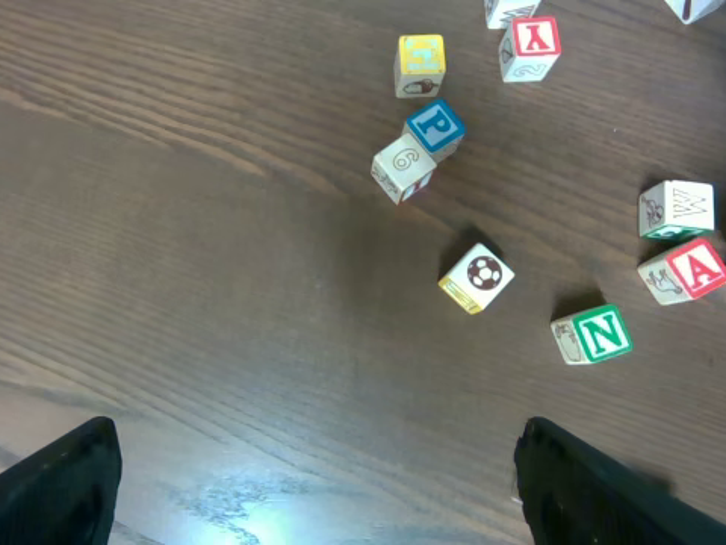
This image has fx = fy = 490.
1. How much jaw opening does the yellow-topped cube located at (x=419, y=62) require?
Looks like 1.3 inches.
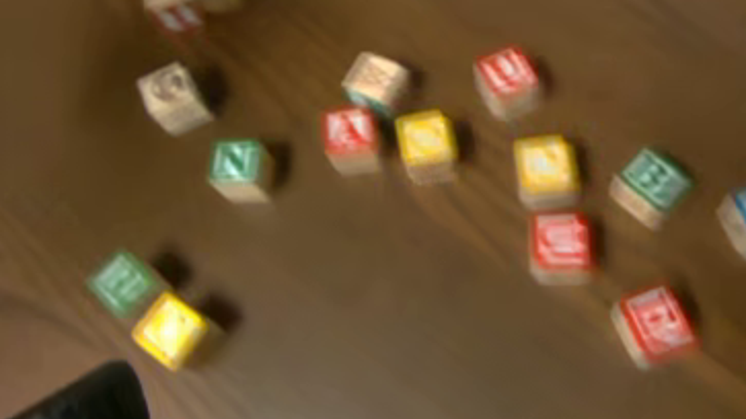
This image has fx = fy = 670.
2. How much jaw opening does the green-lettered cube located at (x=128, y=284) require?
Looks like 1.3 inches.
